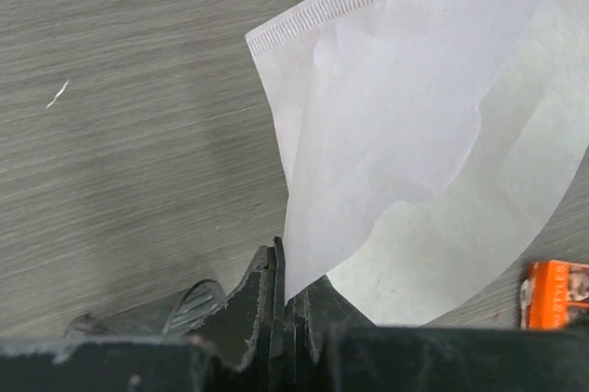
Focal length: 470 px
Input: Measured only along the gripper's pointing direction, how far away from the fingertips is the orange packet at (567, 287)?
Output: 11.2 cm
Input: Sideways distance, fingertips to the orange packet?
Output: Right: 23.0 cm
